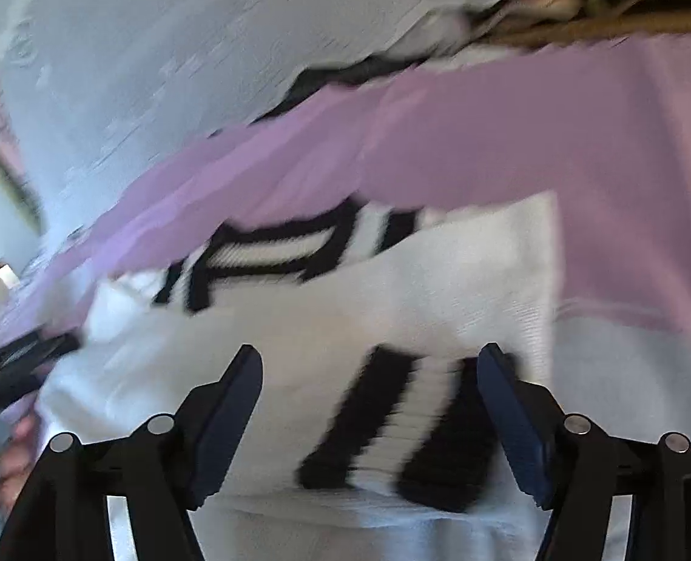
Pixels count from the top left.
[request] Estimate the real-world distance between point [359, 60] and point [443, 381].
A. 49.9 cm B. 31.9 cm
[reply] A
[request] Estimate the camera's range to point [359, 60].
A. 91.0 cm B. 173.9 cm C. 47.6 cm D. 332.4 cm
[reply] C
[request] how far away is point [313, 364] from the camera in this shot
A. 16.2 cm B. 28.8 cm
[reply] A
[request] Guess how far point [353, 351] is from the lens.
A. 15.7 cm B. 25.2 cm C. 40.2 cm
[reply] A
